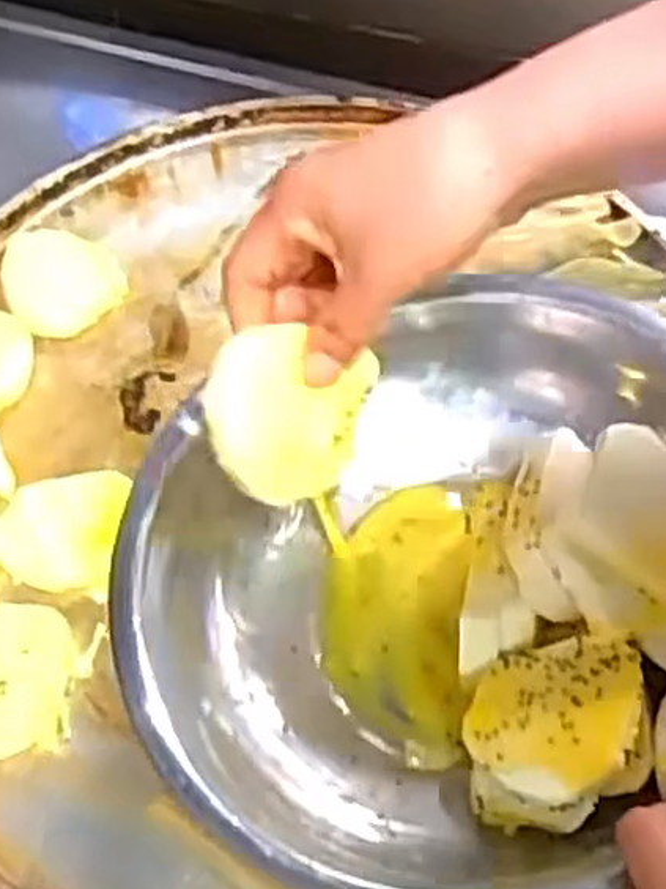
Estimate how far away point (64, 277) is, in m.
0.647
